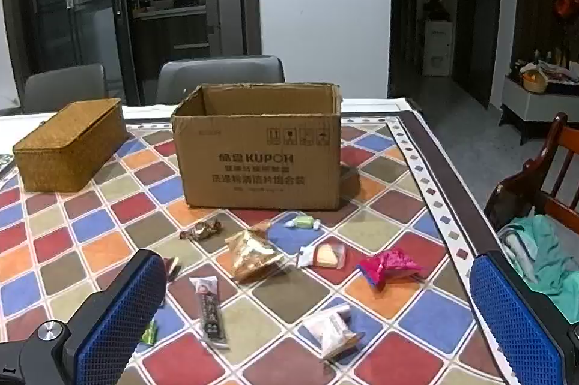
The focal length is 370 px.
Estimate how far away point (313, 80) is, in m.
1.693
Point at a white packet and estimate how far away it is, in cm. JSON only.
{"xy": [334, 332], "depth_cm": 30.6}
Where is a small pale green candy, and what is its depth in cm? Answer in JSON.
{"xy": [303, 222], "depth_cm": 49.2}
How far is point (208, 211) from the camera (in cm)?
52.7
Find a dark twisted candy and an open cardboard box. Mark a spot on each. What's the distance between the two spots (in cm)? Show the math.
Dark twisted candy: at (200, 228), depth ≈ 46.5 cm
Open cardboard box: at (262, 149), depth ≈ 48.0 cm
Gap across the image ≈ 13.4 cm
Depth gap = 48.0 - 46.5 = 1.5 cm
Straight-line distance = √(gap across the image² + depth gap²) = √(13.4² + 1.5²) = 13.5 cm
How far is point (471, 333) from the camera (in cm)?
32.3
